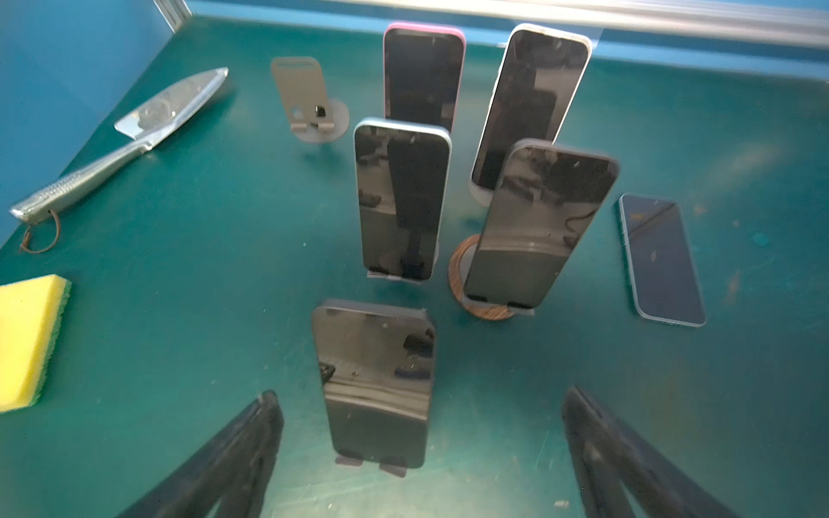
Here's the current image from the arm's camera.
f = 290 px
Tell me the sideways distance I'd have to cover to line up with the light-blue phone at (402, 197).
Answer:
Left 0.9 cm
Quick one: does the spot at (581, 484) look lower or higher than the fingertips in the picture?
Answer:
Lower
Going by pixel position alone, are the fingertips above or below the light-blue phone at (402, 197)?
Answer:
Below
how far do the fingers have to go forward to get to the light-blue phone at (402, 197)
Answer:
15.9 cm
